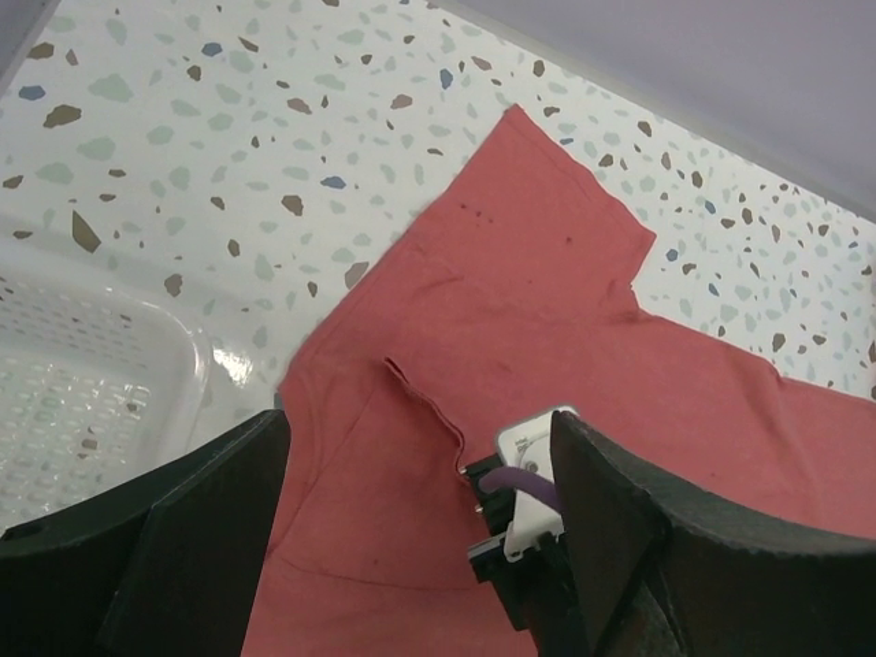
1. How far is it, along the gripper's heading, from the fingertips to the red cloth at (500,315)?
23.5 cm
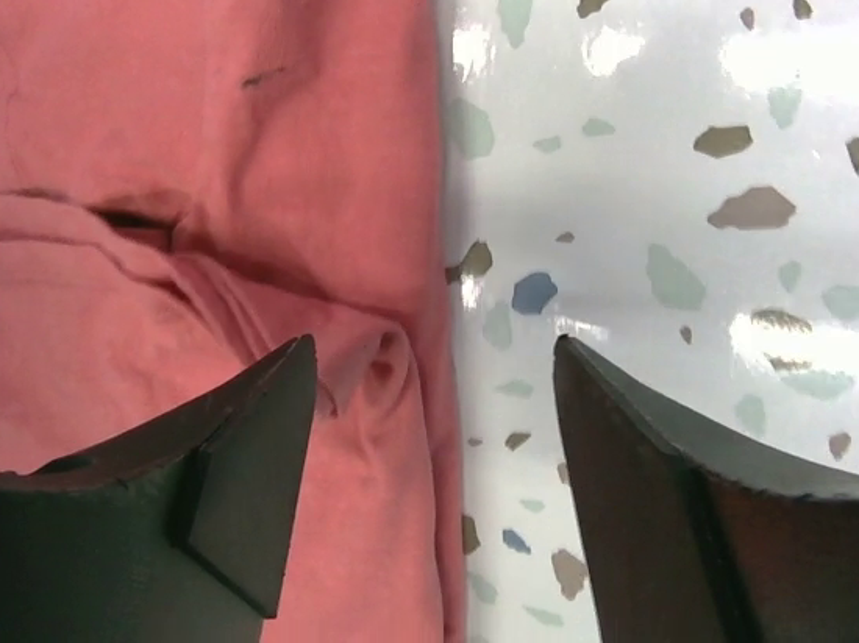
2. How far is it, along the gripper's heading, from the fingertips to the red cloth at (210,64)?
7.9 cm
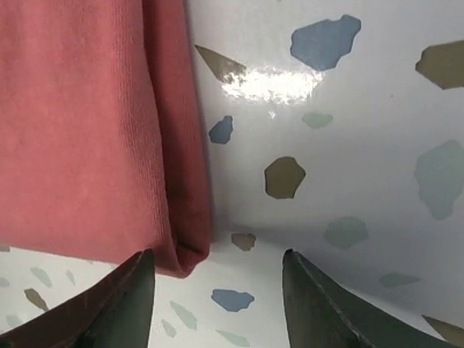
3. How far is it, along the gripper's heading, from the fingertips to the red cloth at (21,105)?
4.6 cm
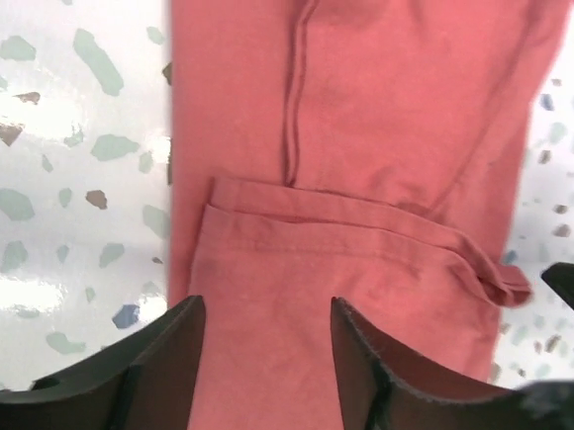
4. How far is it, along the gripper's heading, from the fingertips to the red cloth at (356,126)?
13.5 cm
